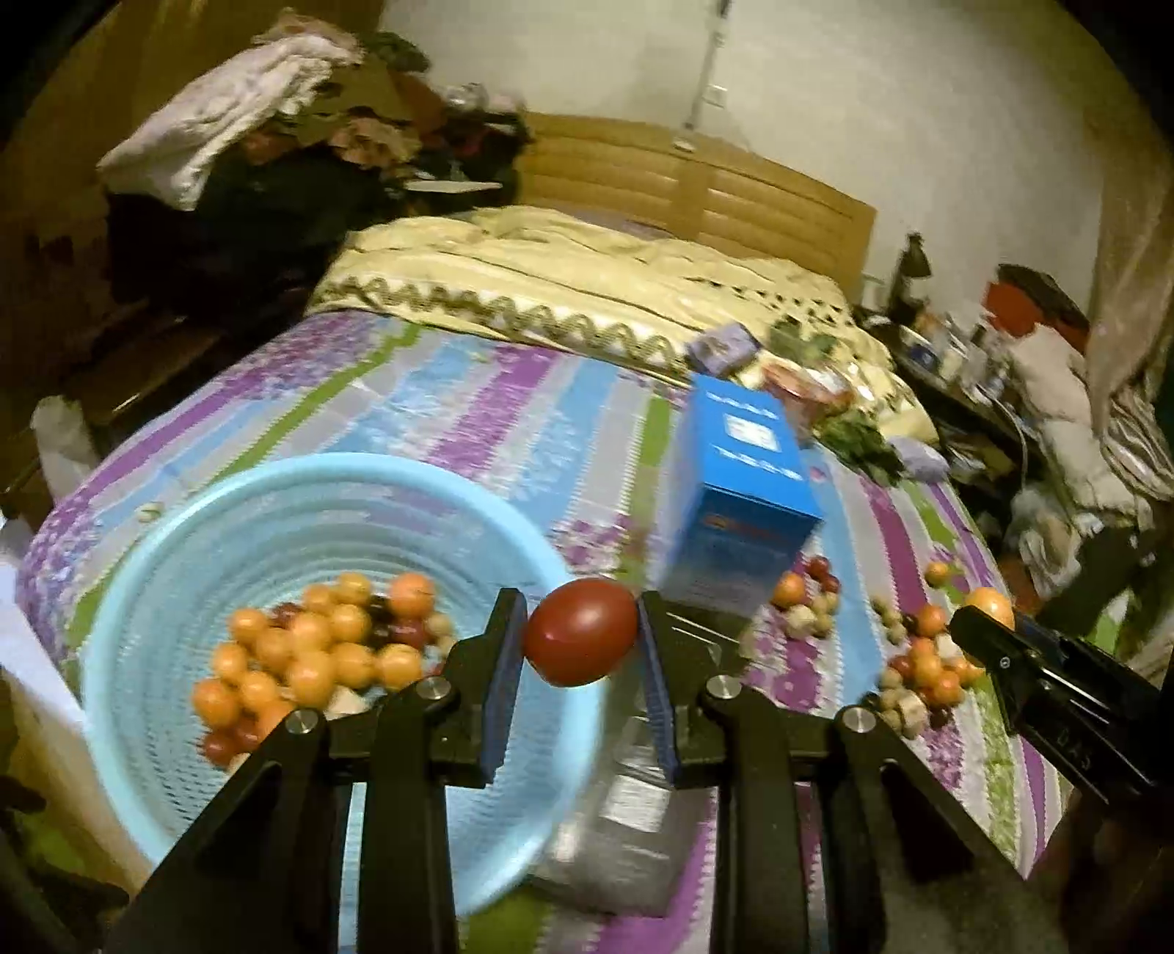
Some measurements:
Edge to edge, the dark red fruit spans 32 mm.
The real-world distance between the blue box @ x=740, y=499 and the plastic-wrapped package @ x=630, y=823 is approximately 185 mm.
Of the blue box and the plastic-wrapped package, the camera is closer to the plastic-wrapped package.
